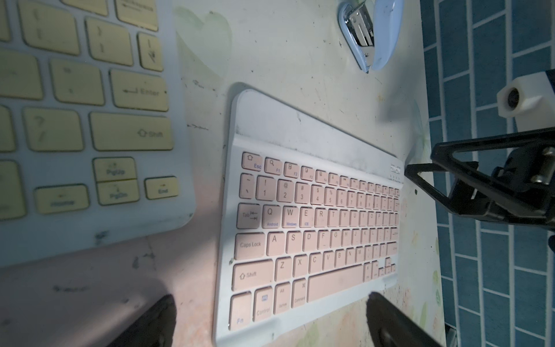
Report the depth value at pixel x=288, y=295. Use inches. 5.5 inches
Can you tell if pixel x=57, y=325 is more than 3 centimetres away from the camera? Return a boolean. true
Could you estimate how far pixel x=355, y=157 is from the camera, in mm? 188 millimetres
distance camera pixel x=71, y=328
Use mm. 74 millimetres
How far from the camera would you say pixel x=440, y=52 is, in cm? 36.4 centimetres
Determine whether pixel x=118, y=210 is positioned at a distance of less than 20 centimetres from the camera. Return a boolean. true
